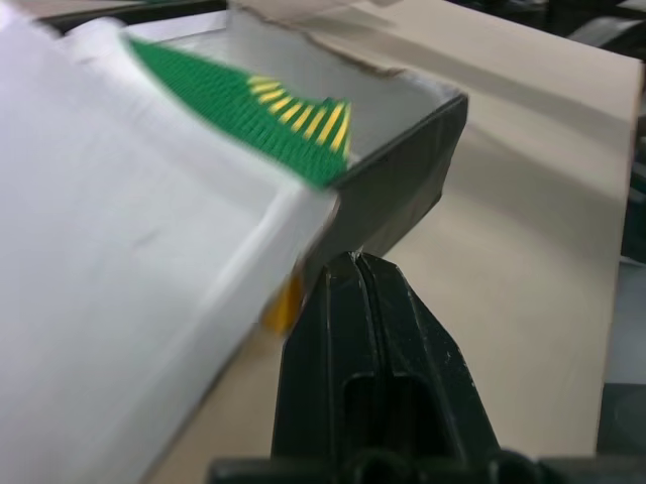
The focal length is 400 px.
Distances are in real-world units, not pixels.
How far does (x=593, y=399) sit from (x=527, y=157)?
0.631ft

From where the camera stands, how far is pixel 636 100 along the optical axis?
41.7cm

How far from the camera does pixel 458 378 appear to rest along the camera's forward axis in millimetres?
61

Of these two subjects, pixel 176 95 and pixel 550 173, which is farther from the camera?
pixel 550 173

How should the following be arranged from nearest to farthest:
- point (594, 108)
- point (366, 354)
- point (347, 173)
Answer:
point (366, 354) < point (347, 173) < point (594, 108)

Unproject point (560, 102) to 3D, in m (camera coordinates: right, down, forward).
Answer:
(0.234, -0.140, 0.386)

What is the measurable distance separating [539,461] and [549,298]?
0.571 feet

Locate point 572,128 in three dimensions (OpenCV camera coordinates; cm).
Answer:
(22.1, -10.2, 34.7)

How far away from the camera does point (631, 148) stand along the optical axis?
1.107 ft

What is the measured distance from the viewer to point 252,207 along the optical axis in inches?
4.25

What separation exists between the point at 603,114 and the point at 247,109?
1.249 feet

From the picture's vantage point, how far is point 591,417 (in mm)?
156

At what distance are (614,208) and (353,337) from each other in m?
0.28

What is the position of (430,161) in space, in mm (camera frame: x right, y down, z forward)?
(50, -39, 186)

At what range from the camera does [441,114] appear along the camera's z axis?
17.3cm

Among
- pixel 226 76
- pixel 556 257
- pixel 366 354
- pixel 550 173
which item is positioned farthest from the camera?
pixel 550 173

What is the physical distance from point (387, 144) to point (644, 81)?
0.51 meters

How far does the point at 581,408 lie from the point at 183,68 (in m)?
0.22

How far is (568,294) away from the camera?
203mm

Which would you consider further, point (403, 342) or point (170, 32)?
point (170, 32)

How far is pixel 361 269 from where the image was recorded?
81 mm

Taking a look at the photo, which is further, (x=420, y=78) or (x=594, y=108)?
(x=594, y=108)

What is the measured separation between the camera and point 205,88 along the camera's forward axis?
0.523ft
